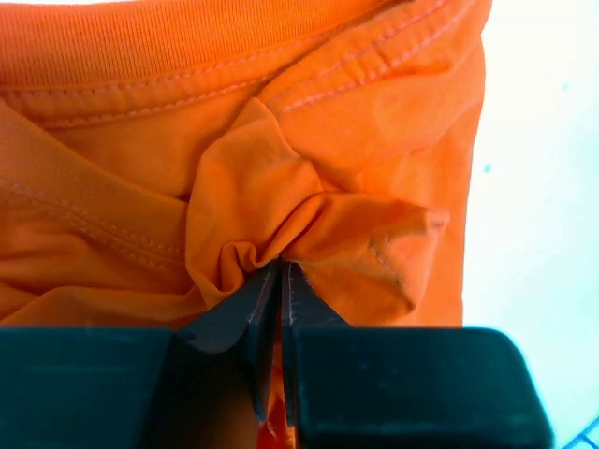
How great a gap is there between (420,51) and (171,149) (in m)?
0.098

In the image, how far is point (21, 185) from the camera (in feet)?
0.326

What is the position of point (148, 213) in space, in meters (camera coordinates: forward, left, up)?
(0.116, 0.046, 0.005)

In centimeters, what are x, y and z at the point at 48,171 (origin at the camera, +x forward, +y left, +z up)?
(10.2, 6.8, 1.6)

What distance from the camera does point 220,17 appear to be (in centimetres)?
11.0

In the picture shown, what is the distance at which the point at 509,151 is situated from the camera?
207 millimetres

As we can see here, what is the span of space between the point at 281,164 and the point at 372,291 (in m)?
0.064

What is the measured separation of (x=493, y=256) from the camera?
0.239 metres

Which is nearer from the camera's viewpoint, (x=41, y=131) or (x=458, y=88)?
(x=41, y=131)

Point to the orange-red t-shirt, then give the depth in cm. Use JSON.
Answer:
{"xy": [281, 112], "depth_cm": 12.4}

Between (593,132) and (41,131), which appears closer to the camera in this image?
(41,131)

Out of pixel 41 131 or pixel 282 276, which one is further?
pixel 282 276

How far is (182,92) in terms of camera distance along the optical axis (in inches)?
4.40

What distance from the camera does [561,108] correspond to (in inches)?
8.57

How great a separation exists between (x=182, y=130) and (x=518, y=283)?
0.264 metres

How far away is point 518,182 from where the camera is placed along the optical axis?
223 millimetres

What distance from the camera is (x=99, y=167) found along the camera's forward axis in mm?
109

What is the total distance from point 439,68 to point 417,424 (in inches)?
5.79
